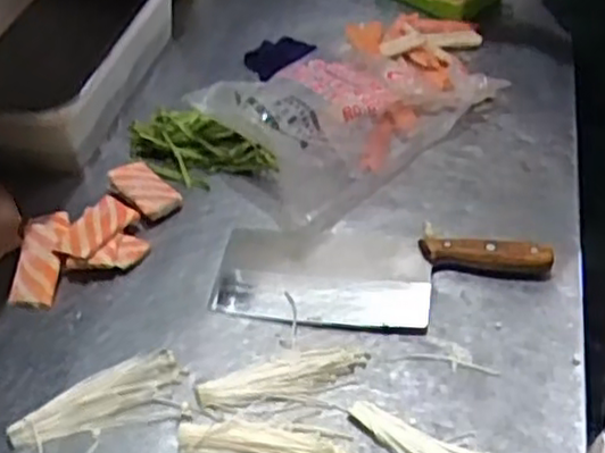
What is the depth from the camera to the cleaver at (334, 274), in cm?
77.4
